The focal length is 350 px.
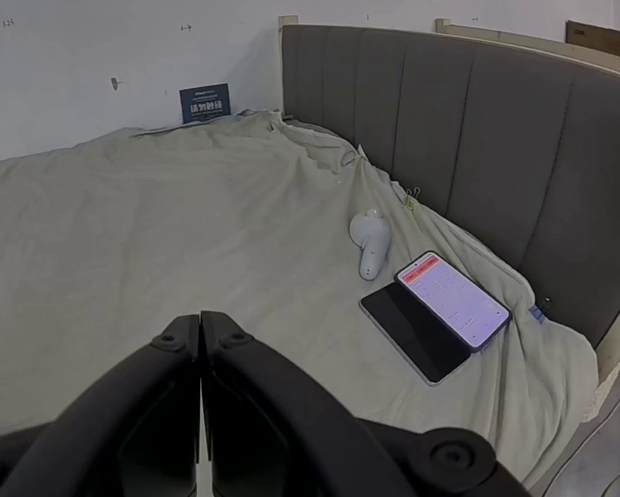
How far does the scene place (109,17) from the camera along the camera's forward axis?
0.81m

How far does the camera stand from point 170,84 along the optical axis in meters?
1.04

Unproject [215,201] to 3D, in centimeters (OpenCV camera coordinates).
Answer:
(-17.9, -8.7, 64.5)

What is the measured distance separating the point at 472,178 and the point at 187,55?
99.2 centimetres

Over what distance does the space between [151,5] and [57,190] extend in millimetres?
701

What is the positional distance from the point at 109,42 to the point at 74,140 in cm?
37.4

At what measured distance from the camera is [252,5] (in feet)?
3.29

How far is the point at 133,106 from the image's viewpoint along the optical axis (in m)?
1.02

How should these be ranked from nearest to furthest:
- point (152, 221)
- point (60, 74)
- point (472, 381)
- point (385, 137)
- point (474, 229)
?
point (472, 381) < point (474, 229) < point (152, 221) < point (385, 137) < point (60, 74)

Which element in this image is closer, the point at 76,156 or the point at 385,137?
the point at 385,137

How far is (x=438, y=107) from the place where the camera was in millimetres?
529

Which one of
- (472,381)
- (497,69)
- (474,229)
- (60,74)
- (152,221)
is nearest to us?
(472,381)

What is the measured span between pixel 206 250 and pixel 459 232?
395 millimetres

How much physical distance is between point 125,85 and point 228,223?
0.78 meters

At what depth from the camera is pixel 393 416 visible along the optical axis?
1.167ft

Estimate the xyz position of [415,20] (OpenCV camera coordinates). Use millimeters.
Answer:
(544, -959, 1328)

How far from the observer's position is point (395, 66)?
0.59 meters

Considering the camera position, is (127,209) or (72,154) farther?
(72,154)

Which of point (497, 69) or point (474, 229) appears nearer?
point (497, 69)

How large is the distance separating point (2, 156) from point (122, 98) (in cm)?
51.7

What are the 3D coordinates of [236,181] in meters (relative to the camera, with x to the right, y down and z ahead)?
(-0.151, -0.138, 0.710)

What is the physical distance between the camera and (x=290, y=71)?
1029 millimetres

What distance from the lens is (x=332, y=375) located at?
0.39 meters
